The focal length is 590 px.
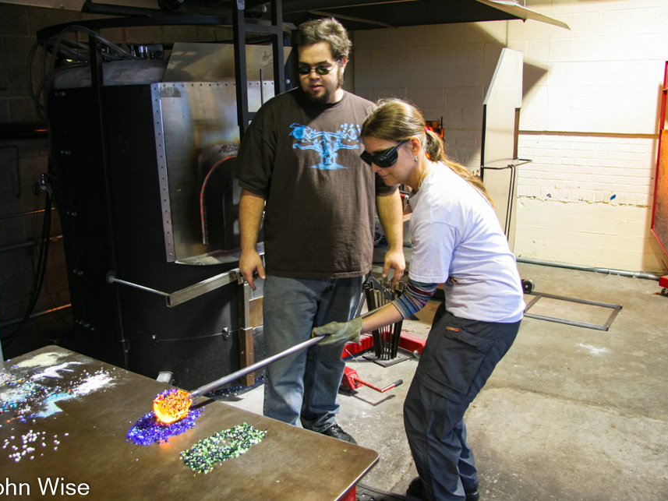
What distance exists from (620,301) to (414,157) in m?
3.70

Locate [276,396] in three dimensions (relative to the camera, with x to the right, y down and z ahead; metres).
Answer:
(-0.23, 0.57, 2.32)

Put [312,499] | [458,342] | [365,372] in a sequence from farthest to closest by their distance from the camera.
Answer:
[365,372]
[458,342]
[312,499]

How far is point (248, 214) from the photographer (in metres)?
2.32

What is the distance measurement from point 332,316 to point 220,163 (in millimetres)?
1052

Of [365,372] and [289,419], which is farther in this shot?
[365,372]

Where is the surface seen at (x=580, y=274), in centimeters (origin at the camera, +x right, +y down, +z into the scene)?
(230, 23, 553)

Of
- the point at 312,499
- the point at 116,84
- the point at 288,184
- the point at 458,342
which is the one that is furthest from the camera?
the point at 116,84

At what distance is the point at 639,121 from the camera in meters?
5.19

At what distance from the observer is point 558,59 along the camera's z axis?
5444 mm

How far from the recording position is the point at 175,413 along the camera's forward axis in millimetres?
1591

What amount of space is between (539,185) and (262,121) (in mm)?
4186

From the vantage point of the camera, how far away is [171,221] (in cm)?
288

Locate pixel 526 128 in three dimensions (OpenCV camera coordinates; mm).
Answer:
(1862, -1185, 5731)

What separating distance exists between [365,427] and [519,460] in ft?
2.36

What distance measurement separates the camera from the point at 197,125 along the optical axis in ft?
9.36

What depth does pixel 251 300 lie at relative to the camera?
3.16 metres

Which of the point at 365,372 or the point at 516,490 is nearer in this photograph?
the point at 516,490

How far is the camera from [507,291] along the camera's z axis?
1860mm

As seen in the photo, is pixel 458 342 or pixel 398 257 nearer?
pixel 458 342

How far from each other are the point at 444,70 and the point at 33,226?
417 centimetres

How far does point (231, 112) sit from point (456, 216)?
5.29 ft

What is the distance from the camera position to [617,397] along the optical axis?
3.21m
